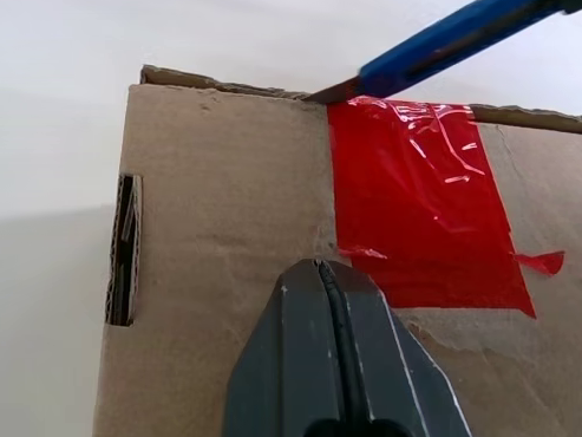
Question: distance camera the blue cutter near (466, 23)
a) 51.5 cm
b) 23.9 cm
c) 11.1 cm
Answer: c)

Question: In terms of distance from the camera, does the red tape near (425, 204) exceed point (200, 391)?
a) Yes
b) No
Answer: a)

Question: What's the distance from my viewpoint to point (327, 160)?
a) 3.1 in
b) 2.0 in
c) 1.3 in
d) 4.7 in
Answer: d)

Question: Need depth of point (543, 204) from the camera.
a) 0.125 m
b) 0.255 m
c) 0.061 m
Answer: a)

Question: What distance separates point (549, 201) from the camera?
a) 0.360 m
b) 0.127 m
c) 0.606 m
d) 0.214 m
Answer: b)

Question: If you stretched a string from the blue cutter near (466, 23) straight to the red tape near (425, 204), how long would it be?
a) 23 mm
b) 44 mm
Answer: b)

